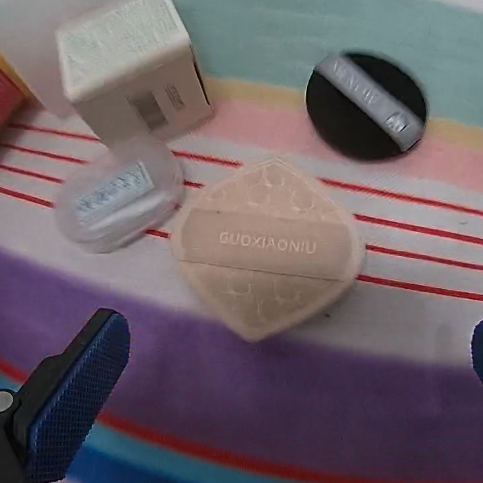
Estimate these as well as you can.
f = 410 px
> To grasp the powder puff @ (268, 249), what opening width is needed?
approx. 6 cm
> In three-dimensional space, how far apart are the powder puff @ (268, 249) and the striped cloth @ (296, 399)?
approx. 6 cm
